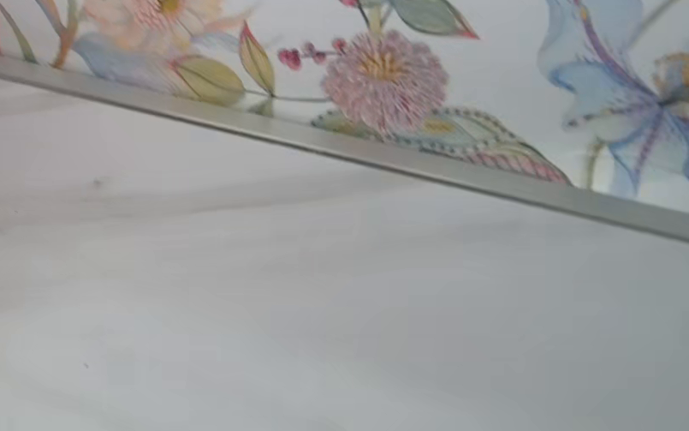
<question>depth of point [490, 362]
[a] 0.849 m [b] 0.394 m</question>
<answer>[b] 0.394 m</answer>
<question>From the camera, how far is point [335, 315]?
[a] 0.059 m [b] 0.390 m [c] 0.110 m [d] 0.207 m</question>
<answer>[b] 0.390 m</answer>
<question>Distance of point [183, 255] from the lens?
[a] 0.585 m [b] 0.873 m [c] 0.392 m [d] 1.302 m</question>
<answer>[c] 0.392 m</answer>
